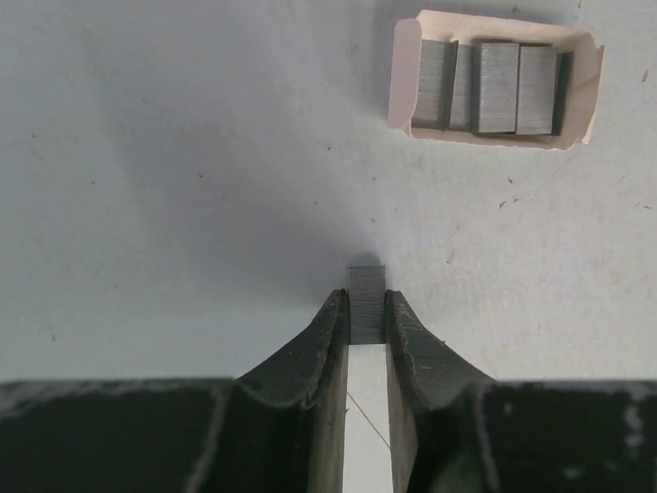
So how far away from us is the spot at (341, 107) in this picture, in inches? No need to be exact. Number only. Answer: 5
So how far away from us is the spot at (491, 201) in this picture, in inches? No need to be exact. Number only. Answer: 6
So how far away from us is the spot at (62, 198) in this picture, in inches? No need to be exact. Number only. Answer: 5
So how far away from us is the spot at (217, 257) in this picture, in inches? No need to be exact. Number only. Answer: 6
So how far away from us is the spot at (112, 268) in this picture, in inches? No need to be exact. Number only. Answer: 6
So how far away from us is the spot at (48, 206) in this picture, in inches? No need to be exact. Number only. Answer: 5
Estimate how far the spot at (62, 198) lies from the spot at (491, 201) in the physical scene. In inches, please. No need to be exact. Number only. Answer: 5
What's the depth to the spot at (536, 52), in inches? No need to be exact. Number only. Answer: 5
